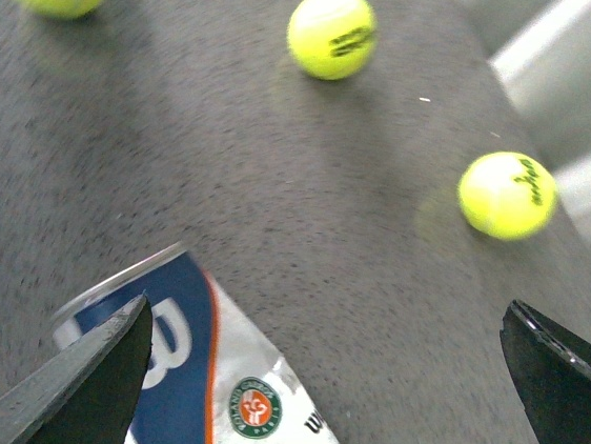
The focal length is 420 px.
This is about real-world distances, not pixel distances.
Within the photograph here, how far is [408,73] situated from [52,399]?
423 millimetres

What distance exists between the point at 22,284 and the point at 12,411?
0.210 meters

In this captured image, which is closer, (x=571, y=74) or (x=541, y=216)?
(x=541, y=216)

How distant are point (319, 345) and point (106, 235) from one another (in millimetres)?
158

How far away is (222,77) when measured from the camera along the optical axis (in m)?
0.342

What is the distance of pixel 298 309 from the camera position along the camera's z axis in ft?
0.953

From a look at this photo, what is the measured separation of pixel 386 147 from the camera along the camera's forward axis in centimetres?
37.1

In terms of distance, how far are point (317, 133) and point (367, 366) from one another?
18.8 centimetres

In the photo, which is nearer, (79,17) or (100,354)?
(100,354)

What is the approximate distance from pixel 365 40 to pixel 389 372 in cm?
25.1

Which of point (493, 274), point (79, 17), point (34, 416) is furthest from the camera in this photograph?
point (493, 274)

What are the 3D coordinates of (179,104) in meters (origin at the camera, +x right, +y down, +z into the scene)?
(-0.089, -0.090, 0.319)

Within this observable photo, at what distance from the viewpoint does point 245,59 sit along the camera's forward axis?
0.357 m

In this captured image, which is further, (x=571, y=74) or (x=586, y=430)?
(x=571, y=74)

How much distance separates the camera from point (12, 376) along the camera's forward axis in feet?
0.724

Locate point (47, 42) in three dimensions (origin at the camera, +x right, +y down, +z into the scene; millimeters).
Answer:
(-184, -133, 302)

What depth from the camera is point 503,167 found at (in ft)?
1.058

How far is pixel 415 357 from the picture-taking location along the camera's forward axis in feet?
1.008

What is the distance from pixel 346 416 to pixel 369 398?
0.069ft

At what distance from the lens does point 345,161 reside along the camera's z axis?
352mm

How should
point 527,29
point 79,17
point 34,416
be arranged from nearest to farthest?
1. point 34,416
2. point 79,17
3. point 527,29

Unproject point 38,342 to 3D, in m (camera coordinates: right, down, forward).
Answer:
(-0.144, 0.067, 0.230)

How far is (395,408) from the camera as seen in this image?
28.8cm
